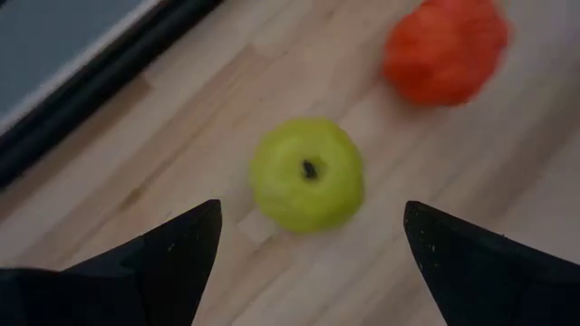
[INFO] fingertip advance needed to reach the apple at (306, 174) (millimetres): 52
